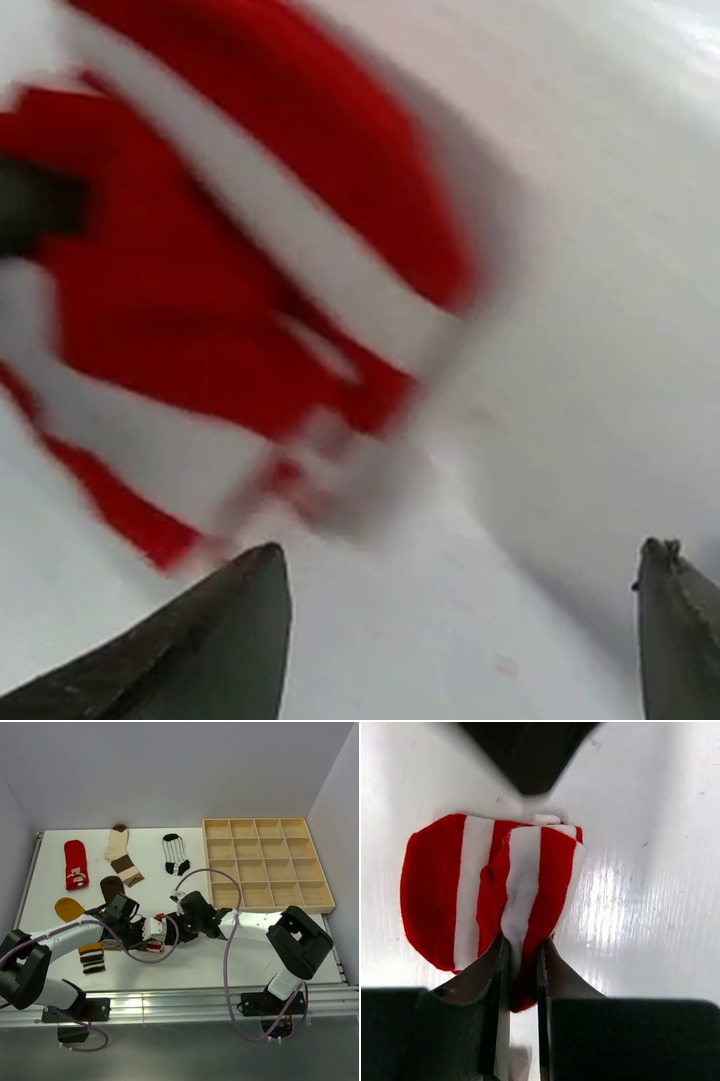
Report the depth value at the sock at (241,199).
Answer:
178 mm.
Say how far the point at (426,349) is from the sock at (241,199).
Answer:
38 mm.
If you measured straight from the point at (546,363) to the point at (276,445) with a ruler, what would you get?
Answer:
48 mm.
Which object has the greater depth, the point at (630,56) or the point at (426,349)?
Answer:
The point at (426,349).
Estimate the distance between the camera and the point at (445,164).
Answer:
165 mm.
From where this photo was taken, how far away is the point at (276,445)?
Answer:
180 mm.
Are the camera and the point at (199,189) less than 86 mm apart? Write 1 for yes and 0 for no.
Answer:
0
